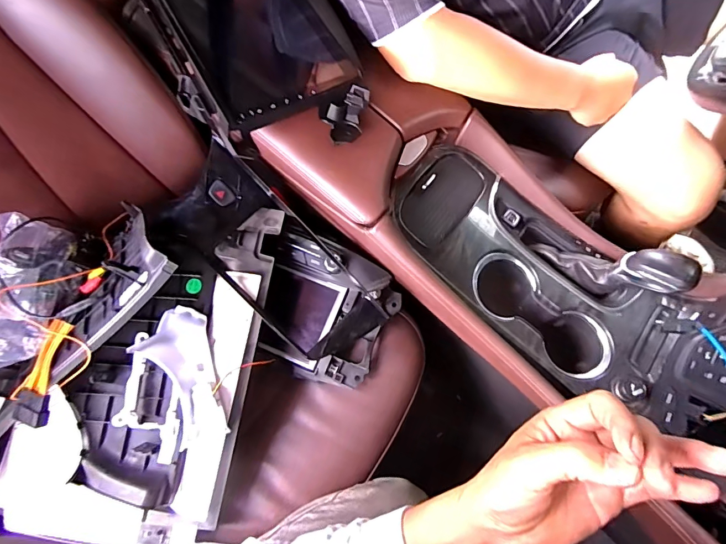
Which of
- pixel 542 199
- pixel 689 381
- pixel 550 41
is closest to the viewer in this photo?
pixel 689 381

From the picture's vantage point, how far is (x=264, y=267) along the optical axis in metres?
0.53

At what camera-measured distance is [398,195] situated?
1.781ft

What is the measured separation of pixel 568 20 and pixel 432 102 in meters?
0.31

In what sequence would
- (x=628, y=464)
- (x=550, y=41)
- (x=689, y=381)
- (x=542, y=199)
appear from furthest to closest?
(x=550, y=41) → (x=542, y=199) → (x=689, y=381) → (x=628, y=464)

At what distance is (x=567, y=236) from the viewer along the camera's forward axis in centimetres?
57.8

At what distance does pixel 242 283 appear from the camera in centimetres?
51.4

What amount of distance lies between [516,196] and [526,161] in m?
0.16

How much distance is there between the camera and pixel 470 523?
269mm

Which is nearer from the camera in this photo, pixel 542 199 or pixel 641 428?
pixel 641 428

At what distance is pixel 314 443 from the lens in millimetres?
538

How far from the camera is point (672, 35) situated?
0.70 metres

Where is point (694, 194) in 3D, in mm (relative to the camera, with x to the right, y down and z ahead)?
(479, -112, 578)

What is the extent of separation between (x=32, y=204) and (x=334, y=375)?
16.83 inches

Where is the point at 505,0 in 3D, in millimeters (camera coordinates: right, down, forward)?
(206, -392, 584)

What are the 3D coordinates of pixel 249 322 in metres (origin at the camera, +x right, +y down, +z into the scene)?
(-0.142, 0.063, 0.507)

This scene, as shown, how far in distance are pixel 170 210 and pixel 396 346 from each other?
350 mm

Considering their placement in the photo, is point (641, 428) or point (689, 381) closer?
point (641, 428)

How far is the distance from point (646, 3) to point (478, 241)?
49.0 centimetres

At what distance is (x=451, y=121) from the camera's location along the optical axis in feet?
1.78

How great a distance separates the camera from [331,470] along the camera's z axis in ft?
1.73

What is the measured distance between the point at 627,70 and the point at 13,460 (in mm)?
995
